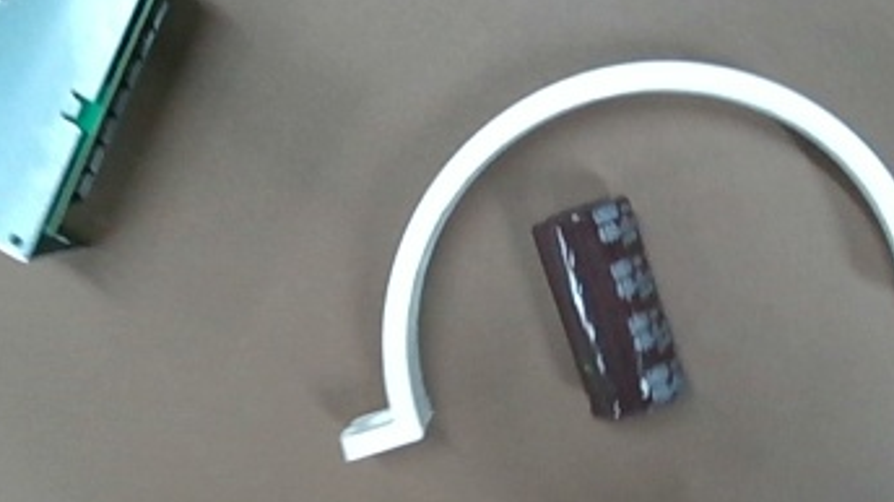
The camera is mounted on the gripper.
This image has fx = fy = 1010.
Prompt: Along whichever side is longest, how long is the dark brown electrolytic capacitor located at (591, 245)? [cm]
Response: 6.0 centimeters

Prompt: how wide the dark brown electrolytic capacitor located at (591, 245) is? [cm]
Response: 2.8 centimeters

